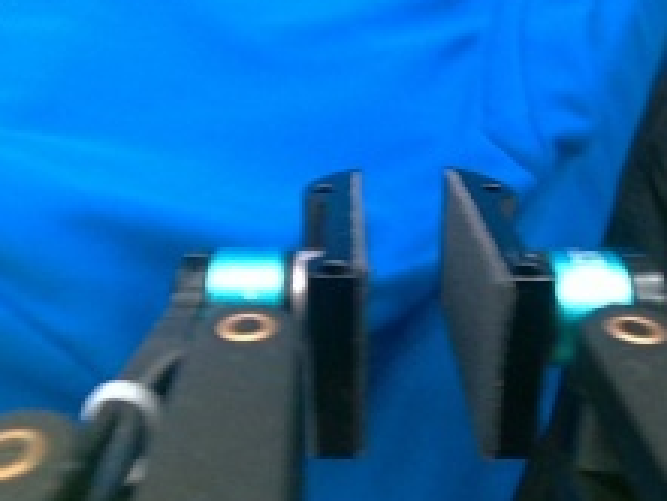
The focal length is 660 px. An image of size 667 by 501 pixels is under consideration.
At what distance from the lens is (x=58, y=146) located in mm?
150

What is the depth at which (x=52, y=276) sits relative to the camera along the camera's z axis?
0.433 feet

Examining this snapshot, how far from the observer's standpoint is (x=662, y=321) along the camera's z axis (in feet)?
0.238

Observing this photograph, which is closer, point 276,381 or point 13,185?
point 276,381

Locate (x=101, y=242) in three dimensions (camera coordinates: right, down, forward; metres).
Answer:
(-0.048, -0.002, 0.135)

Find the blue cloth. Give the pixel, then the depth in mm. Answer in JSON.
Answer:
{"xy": [158, 52], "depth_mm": 166}

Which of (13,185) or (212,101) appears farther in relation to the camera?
(212,101)

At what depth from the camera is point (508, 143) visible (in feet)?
0.436

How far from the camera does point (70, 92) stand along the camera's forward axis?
16.0cm

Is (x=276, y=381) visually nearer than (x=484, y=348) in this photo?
Yes

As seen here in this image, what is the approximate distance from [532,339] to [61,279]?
0.095m

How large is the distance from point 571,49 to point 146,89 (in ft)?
0.344

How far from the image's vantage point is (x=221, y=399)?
0.061 meters

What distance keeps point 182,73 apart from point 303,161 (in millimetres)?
43

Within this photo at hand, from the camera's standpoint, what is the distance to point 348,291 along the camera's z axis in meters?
0.080

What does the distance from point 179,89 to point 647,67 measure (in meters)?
0.120

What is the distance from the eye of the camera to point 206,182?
143 millimetres

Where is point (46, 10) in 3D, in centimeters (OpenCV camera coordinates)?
(-7.6, -6.3, 17.0)
